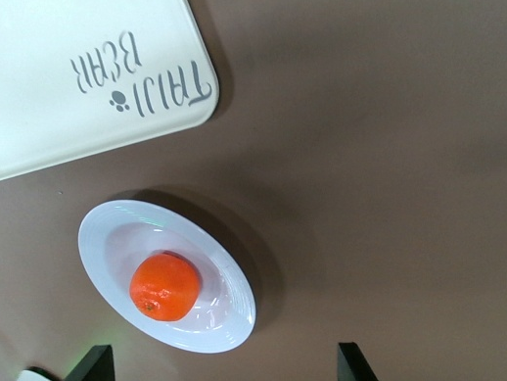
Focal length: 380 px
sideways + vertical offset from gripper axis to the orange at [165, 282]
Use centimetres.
7.6 to the left, 4.0 down
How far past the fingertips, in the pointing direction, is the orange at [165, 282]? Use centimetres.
22.6
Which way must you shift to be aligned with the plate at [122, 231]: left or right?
left
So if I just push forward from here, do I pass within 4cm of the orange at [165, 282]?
no
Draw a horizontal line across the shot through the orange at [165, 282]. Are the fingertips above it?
no
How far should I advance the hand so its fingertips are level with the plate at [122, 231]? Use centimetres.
25.1
